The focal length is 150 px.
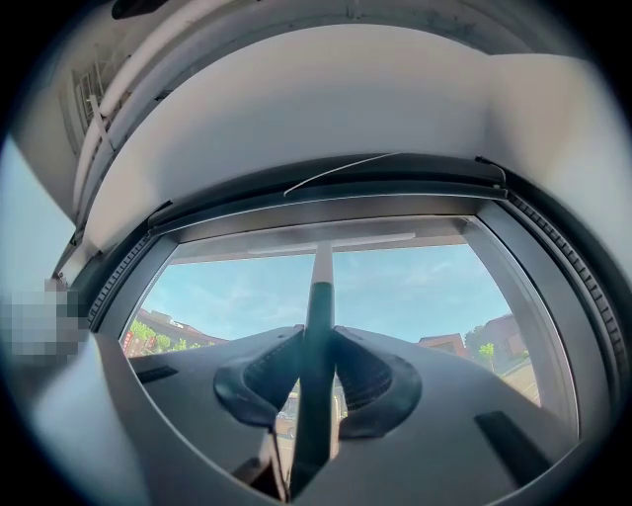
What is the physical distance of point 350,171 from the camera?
18.4 centimetres

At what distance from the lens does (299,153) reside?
0.872 feet

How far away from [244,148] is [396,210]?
32.8 centimetres

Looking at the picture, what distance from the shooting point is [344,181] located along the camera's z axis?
0.188 m

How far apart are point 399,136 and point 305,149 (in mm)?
188

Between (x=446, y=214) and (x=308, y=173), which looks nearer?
(x=308, y=173)

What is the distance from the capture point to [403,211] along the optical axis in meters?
0.248

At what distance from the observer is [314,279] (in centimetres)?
13.2

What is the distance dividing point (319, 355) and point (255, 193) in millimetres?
223

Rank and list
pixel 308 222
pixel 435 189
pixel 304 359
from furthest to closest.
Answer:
pixel 308 222
pixel 435 189
pixel 304 359

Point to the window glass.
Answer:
[416, 288]

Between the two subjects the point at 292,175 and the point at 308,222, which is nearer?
the point at 292,175

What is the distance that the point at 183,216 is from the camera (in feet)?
0.758

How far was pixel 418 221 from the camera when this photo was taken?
0.272 m

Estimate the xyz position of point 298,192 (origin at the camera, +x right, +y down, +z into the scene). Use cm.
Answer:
(-2.6, -8.4, 19.2)

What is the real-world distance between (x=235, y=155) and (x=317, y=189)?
233mm

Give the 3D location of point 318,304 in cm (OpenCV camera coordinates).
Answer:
(0.0, 4.1, 11.6)

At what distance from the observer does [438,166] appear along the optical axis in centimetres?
17.3
